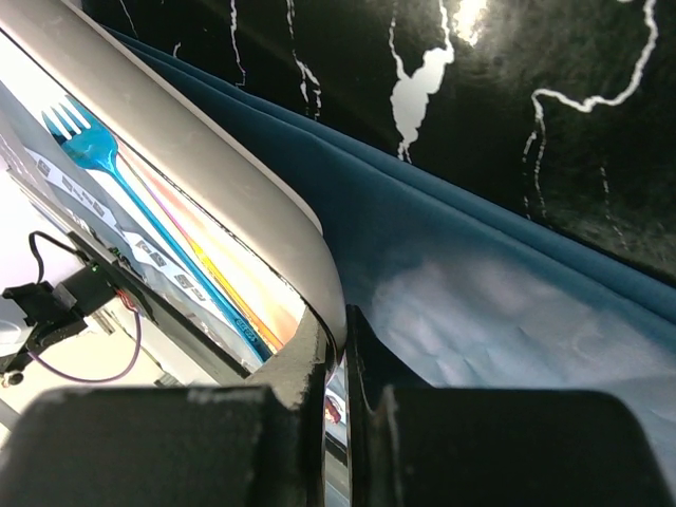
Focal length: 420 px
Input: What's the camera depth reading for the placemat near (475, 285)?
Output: 132 mm.
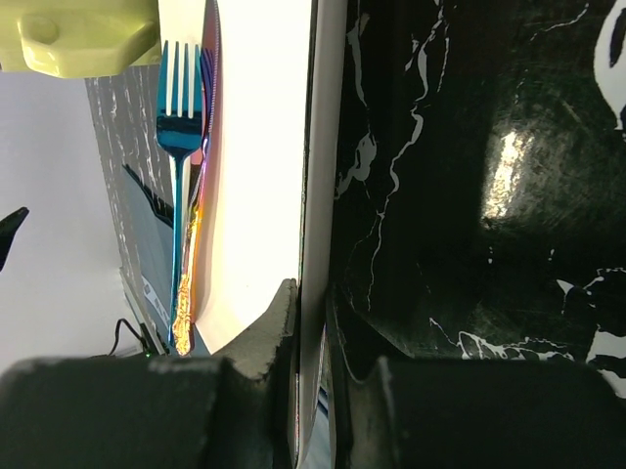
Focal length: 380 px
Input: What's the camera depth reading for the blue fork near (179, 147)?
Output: 202 mm.
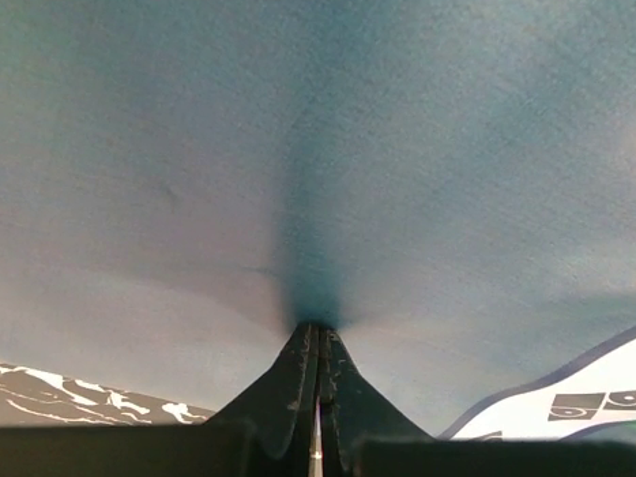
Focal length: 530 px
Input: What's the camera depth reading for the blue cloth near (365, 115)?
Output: 90 mm.
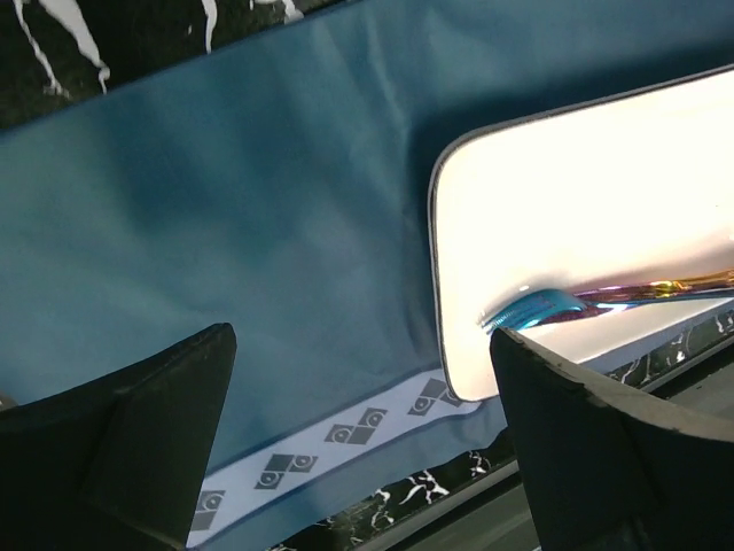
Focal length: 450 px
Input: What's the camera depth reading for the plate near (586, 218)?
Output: 244 mm.
